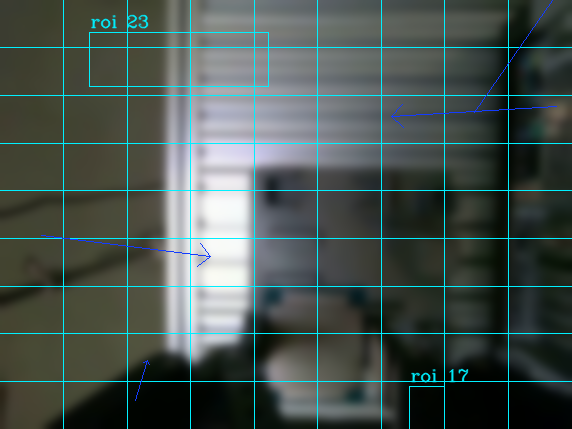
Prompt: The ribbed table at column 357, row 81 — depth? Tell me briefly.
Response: Approximately 384 millimeters.

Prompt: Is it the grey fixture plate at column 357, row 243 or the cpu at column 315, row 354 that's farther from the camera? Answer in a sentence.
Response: I think the grey fixture plate.

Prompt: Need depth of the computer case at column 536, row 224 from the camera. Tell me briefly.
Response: Roughly 357 millimeters.

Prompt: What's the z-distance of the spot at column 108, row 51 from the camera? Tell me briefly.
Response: Close to 1216 millimeters.

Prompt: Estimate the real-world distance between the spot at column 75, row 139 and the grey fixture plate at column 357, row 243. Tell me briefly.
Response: roughly 1205 millimeters

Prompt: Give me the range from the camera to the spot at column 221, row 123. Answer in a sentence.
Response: I'd say 388 millimeters.

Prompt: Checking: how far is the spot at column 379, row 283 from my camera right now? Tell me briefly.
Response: Approximately 385 millimeters.

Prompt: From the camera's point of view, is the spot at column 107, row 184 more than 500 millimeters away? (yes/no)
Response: Yes

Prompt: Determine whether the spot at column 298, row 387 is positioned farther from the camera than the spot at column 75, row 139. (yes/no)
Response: No

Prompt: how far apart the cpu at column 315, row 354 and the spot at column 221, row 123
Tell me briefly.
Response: Roughly 297 millimeters.

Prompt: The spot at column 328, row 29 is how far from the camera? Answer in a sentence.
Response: That's 382 millimeters.

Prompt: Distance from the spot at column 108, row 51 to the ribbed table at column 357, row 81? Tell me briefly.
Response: Around 1169 millimeters.

